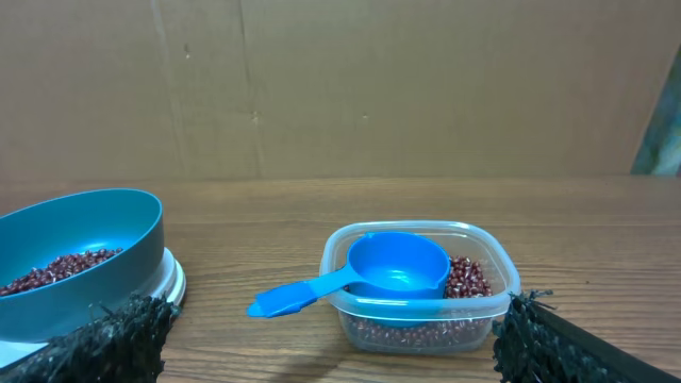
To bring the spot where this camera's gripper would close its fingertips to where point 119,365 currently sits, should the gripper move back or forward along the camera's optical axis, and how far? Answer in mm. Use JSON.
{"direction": "back", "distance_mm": 19}

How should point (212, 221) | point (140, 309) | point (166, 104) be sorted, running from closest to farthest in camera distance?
point (140, 309) → point (212, 221) → point (166, 104)

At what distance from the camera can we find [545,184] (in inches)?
22.88

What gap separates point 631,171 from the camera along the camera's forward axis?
23.56 inches

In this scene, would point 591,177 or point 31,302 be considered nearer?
point 31,302

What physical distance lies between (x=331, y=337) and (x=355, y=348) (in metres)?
0.025

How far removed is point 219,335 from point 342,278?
0.141m

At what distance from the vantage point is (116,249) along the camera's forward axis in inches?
14.87

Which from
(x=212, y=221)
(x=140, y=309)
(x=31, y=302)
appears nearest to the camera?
(x=140, y=309)

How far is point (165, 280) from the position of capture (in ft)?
1.107

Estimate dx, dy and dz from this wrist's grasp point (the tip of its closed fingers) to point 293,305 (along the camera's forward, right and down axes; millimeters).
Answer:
(147, -31, 47)

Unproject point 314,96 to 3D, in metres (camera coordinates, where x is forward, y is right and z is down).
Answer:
(0.579, -0.039, -0.157)

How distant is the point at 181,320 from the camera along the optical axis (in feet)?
1.109

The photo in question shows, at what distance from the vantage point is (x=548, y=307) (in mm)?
333

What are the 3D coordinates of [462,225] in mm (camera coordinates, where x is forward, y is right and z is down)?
(341, 123, 35)

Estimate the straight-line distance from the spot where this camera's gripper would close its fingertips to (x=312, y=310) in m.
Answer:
0.265

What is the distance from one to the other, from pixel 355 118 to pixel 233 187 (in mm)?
248

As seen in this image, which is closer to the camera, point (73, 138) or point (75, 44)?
point (75, 44)

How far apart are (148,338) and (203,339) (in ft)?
0.860

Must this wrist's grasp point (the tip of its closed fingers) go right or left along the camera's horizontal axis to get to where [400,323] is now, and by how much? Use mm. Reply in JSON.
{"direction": "right", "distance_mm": 49}

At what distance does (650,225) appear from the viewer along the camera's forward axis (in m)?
0.458

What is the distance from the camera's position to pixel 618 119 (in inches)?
22.09

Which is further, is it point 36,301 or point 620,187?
point 620,187

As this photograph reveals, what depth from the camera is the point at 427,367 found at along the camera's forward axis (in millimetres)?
281

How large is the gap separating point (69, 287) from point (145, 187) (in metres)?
0.424

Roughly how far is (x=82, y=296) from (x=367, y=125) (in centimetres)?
45.8

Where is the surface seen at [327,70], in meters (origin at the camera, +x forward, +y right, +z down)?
(0.560, -0.017, -0.193)
